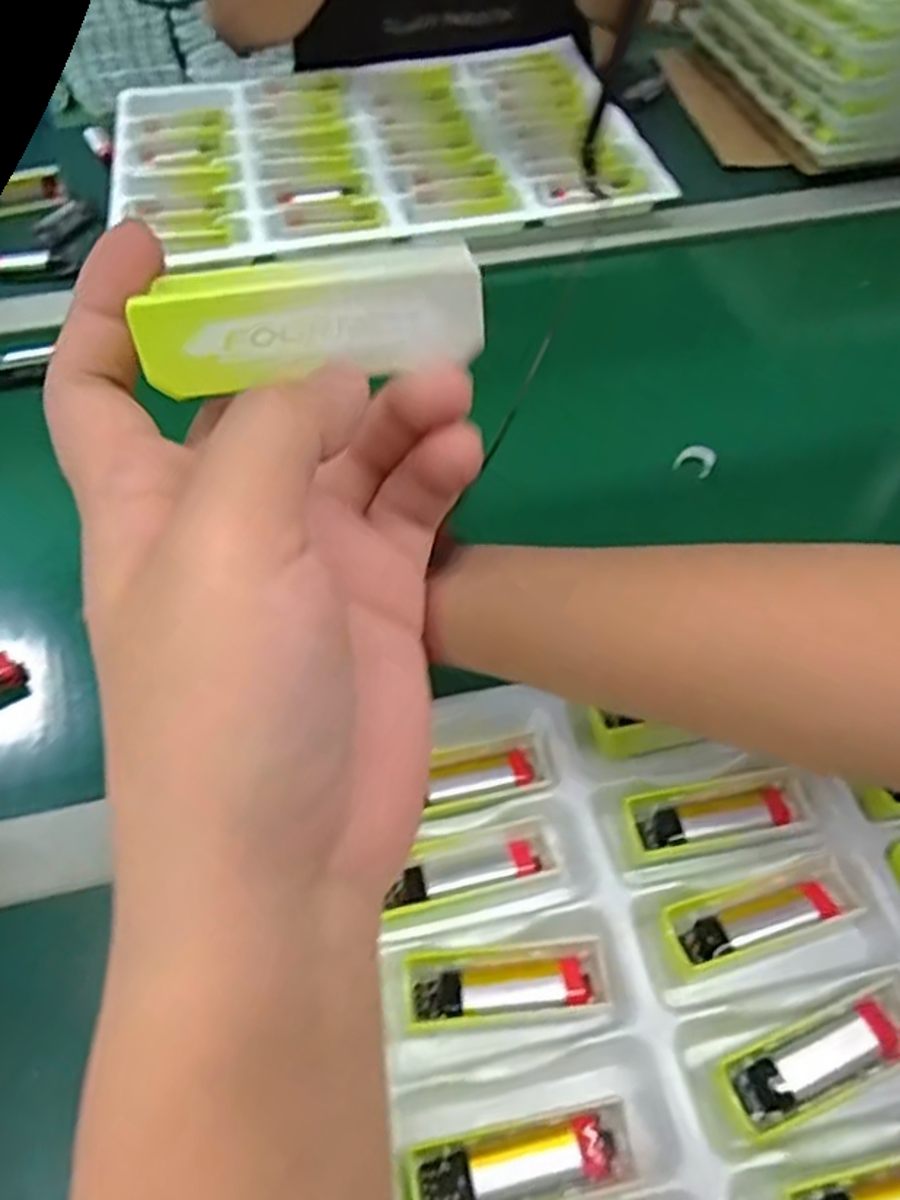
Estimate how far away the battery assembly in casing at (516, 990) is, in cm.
34.4
